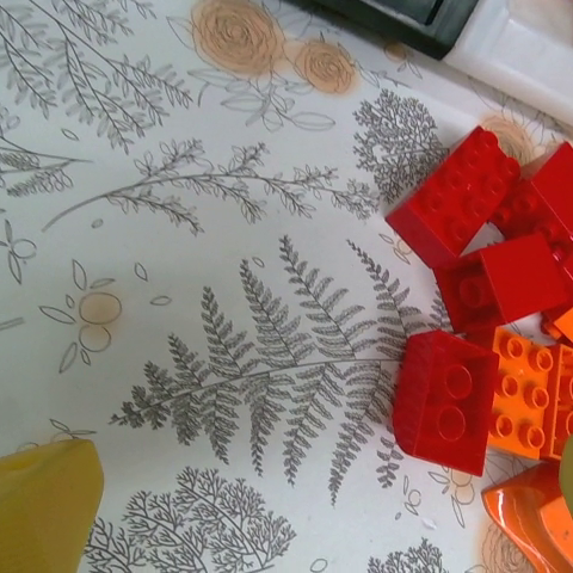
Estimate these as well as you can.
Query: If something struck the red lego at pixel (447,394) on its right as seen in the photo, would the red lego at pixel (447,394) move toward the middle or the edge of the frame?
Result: The middle
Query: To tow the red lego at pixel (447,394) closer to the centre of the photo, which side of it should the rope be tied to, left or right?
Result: Left
